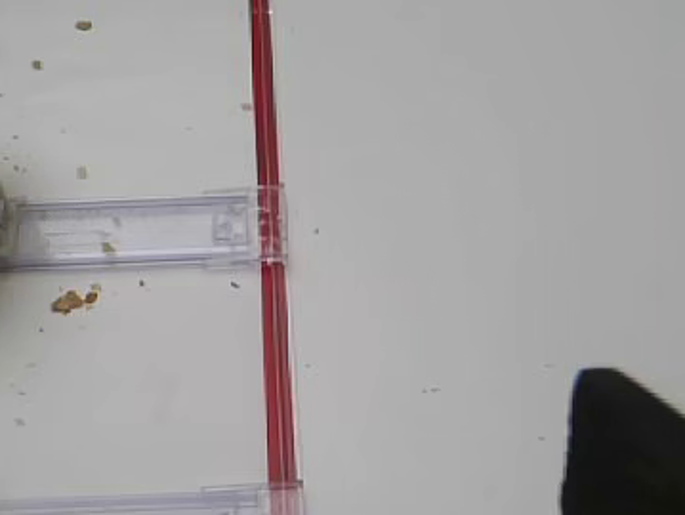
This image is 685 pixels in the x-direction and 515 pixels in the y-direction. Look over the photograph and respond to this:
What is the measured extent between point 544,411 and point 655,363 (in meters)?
0.050

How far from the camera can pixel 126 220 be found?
400 mm

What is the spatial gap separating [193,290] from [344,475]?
3.81 inches

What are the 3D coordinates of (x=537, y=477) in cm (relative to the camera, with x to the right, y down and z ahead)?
(6.9, 7.9, 35.2)

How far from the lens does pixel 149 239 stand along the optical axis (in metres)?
0.396

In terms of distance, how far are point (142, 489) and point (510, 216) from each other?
0.191m

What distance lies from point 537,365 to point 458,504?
6.5 centimetres

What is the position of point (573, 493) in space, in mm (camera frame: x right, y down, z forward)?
(28, 29, 123)

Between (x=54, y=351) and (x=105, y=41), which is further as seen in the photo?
(x=105, y=41)

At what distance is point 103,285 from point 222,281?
1.94 inches

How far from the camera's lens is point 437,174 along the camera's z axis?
42.2 cm

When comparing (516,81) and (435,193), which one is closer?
(435,193)

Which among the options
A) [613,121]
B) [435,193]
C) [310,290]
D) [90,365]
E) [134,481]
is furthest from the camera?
[613,121]

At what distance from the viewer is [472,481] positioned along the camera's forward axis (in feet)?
1.147

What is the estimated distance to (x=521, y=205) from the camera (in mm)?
416

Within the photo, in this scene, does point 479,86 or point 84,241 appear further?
point 479,86

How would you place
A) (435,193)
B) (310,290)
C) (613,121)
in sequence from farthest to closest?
1. (613,121)
2. (435,193)
3. (310,290)

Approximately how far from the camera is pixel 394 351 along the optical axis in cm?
37.5

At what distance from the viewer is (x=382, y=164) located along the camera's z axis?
1.391 feet

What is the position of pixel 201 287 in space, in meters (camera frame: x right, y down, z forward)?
(-0.059, 0.012, 0.385)

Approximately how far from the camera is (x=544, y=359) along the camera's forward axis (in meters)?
0.377

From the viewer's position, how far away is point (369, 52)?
1.515ft

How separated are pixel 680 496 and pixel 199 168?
341 mm
